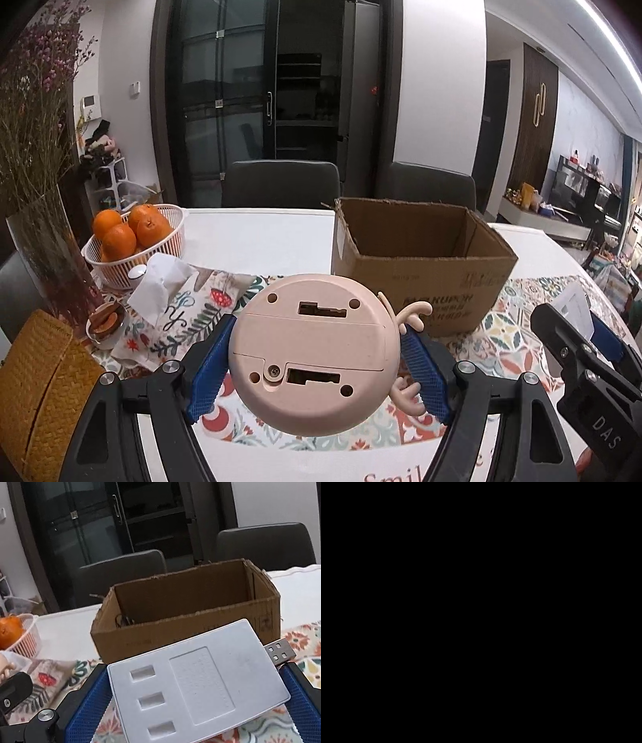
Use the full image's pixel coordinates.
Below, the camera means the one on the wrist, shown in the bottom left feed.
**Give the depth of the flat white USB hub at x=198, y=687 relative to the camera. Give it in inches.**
3.9 in

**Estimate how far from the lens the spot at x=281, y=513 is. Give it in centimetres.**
126.8 cm

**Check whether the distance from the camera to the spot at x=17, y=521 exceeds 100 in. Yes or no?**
No

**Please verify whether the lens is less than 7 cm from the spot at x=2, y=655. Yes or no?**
No

